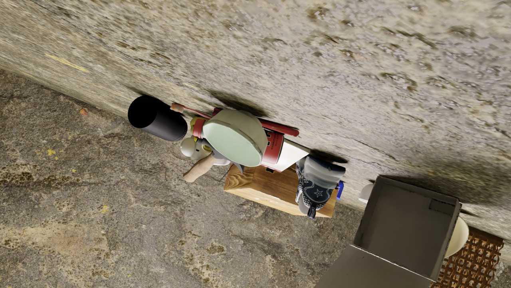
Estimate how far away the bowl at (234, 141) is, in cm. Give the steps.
Edge pixels: (203, 137), (267, 137)
True size parallel to the image plane ≈ 11.0 cm
Apparent size = 267 − 203 = 64 px
Focal length ≈ 370 px
Depth = focal length × true size ÷ apparent size = 370 × 11.0 ÷ 64 = 63.6 cm
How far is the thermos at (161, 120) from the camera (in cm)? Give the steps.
Edge pixels: (129, 106), (187, 131)
True size parallel to the image plane ≈ 17.4 cm
Apparent size = √((187 − 129)² + (131 − 106)²) = 63 px
Depth = focal length × true size ÷ apparent size = 370 × 17.4 ÷ 63 = 102.2 cm
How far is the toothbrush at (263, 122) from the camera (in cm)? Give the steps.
Edge pixels: (213, 110), (299, 133)
True size parallel to the image plane ≈ 16.2 cm
Apparent size = √((299 − 213)² + (133 − 110)²) = 89 px
Depth = focal length × true size ÷ apparent size = 370 × 16.2 ÷ 89 = 67.3 cm
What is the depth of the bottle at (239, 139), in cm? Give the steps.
Edge pixels: (199, 119), (271, 165)
True size parallel to the image plane ≈ 16.9 cm
Apparent size = √((271 − 199)² + (165 − 119)²) = 85 px
Depth = focal length × true size ÷ apparent size = 370 × 16.9 ÷ 85 = 73.6 cm
